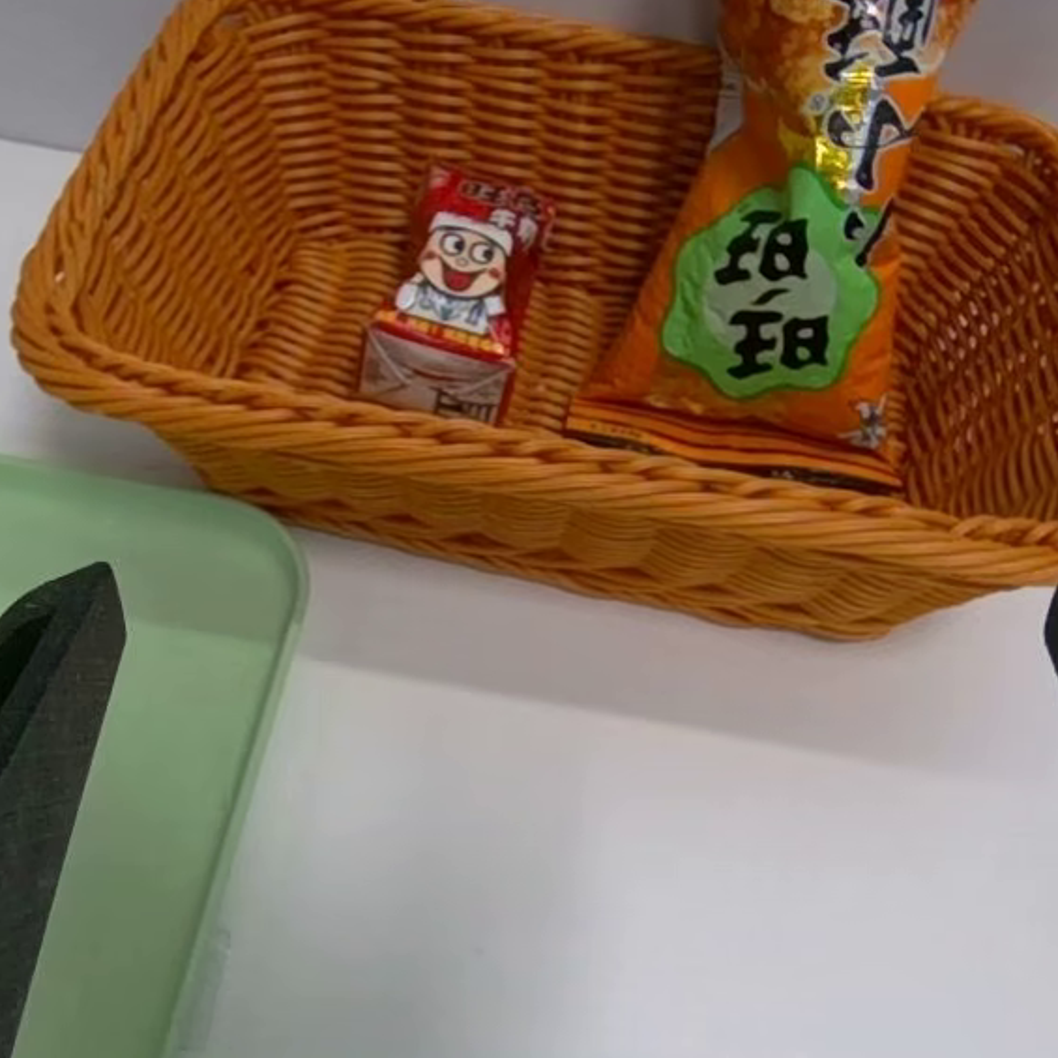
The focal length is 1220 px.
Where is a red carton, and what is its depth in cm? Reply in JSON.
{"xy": [457, 291], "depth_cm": 36.6}
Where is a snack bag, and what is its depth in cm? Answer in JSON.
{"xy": [787, 291], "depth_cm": 34.8}
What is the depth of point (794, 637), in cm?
37.8
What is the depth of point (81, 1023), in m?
0.295
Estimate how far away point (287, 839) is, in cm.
32.7
